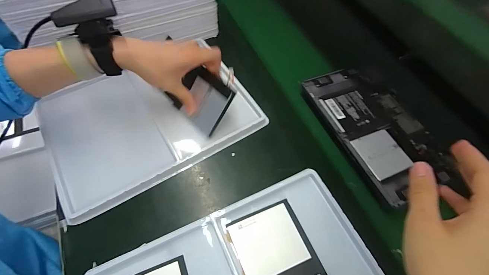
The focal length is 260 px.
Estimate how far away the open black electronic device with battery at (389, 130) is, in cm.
44.9
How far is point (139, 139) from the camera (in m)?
0.430
